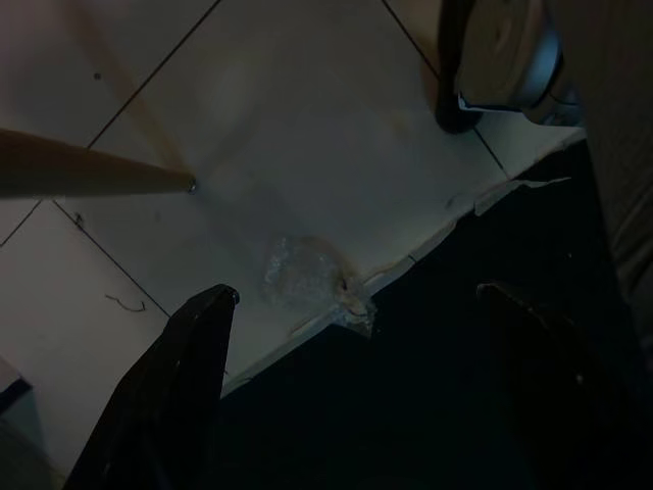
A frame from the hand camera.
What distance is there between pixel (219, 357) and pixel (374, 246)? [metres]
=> 0.549 metres.
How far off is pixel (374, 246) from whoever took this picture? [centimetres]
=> 63.6 centimetres.
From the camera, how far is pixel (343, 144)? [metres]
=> 0.594 metres.
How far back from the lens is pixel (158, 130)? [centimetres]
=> 61.8 centimetres.
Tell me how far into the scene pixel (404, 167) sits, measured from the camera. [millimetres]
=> 596 millimetres.
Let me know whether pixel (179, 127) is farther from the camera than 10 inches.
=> Yes.
